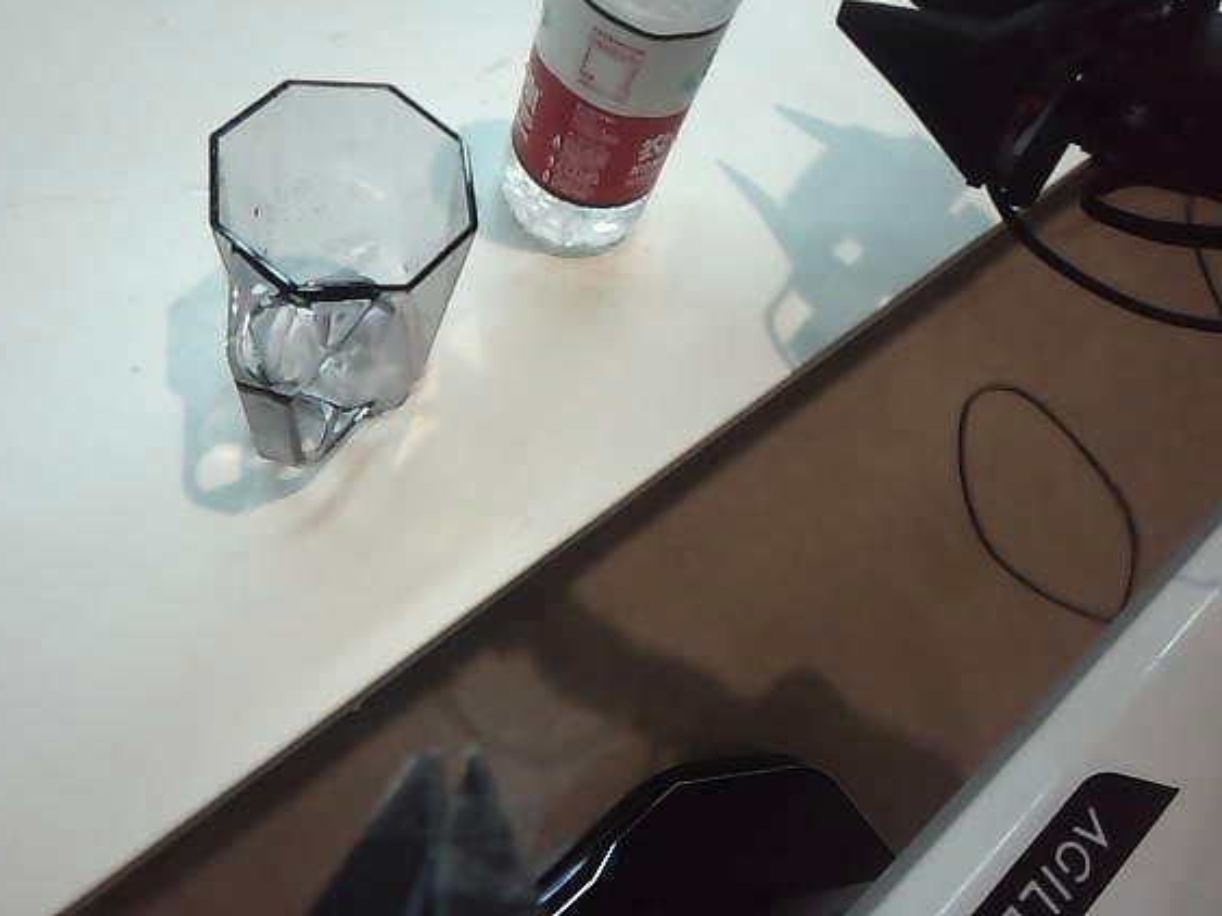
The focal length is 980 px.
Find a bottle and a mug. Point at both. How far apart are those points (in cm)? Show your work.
Bottle: pixel (621, 68), depth ≈ 33.1 cm
Mug: pixel (337, 265), depth ≈ 39.9 cm
Gap in the image plane ≈ 12.4 cm
Depth gap = 39.9 − 33.1 = 6.8 cm
Straight-line distance = √(gap in the image plane² + depth gap²) = √(12.4² + 6.8²) = 14.1 cm
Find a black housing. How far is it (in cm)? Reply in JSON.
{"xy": [721, 841], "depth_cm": 81.1}
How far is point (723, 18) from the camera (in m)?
0.322
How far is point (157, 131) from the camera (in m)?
0.412
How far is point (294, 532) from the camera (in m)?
0.350
